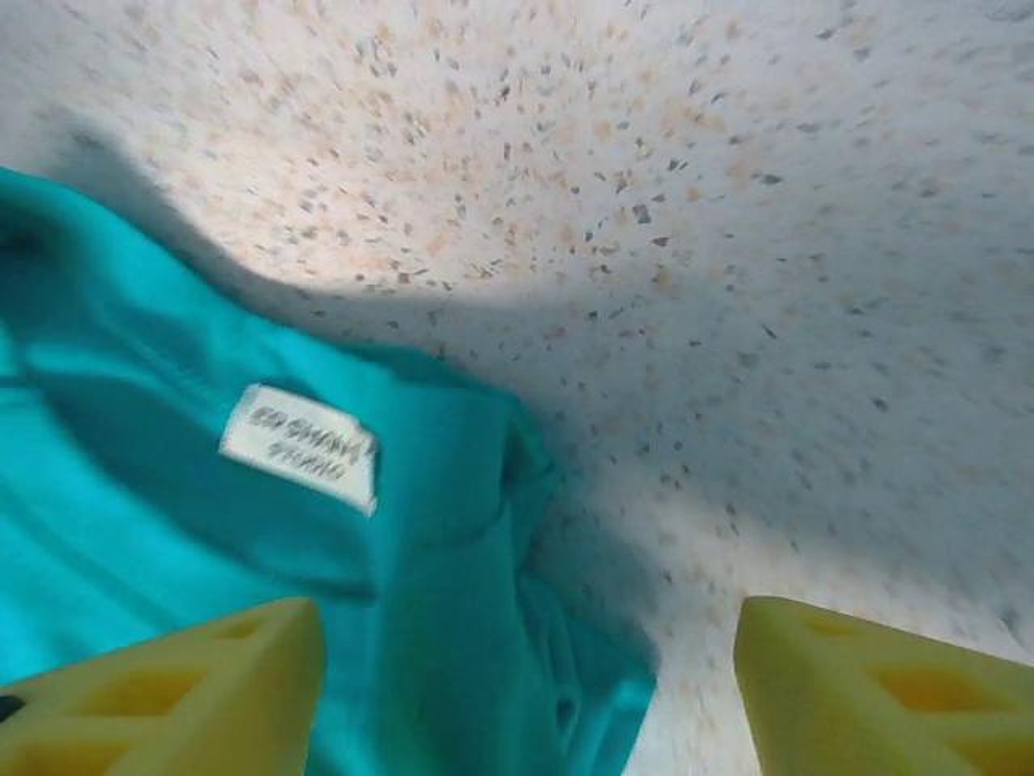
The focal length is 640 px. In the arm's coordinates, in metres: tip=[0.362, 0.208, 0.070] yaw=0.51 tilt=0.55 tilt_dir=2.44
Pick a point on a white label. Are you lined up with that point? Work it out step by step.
White label: pixel (285, 435)
Spot straight below the gripper: (577, 558)
Offset right in the image: about -0.060 m
Offset up in the image: about 0.029 m
Image right, in the arm's axes = (cos(yaw), sin(yaw)) = (cos(0.51), sin(0.51)) = (0.873, 0.488)
Image up, in the arm's axes = (-sin(yaw), cos(yaw)) = (-0.488, 0.873)
Move = offset right * image right + offset up * image up = -0.060 * (0.873, 0.488) + 0.029 * (-0.488, 0.873) = (-0.067, -0.004) m
Goal = tip + move = (0.362, 0.208) + (-0.067, -0.004) = (0.295, 0.204) m
Length of the move = sqrt((-0.067)^2 + (-0.004)^2) = 0.067 m
Lined up (within 0.02 m)? 0.067 >= 0.02, so no
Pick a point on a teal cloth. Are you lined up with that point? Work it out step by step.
Teal cloth: pixel (138, 534)
Spot straight below the gripper: (577, 558)
Offset right in the image: about -0.084 m
Offset up in the image: about 0.009 m
Image right, in the arm's axes = (cos(yaw), sin(yaw)) = (cos(0.51), sin(0.51)) = (0.873, 0.488)
Image up, in the arm's axes = (-sin(yaw), cos(yaw)) = (-0.488, 0.873)
Move = offset right * image right + offset up * image up = -0.084 * (0.873, 0.488) + 0.009 * (-0.488, 0.873) = (-0.078, -0.033) m
Goal = tip + move = (0.362, 0.208) + (-0.078, -0.033) = (0.284, 0.175) m
Length of the move = sqrt((-0.078)^2 + (-0.033)^2) = 0.085 m
Lined up (within 0.02 m)? 0.085 >= 0.02, so no
